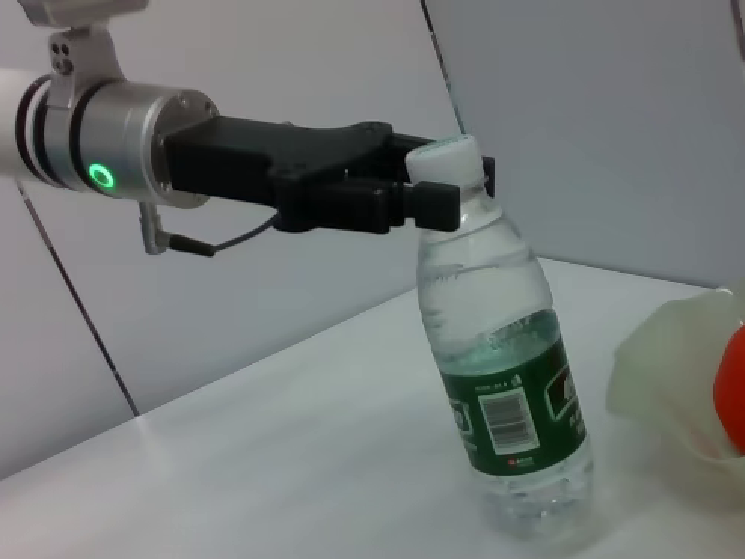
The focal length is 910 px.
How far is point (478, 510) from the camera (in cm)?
50.5
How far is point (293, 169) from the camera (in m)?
0.382
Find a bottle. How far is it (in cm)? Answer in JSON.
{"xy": [483, 285], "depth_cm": 40.4}
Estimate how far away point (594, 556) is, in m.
0.436
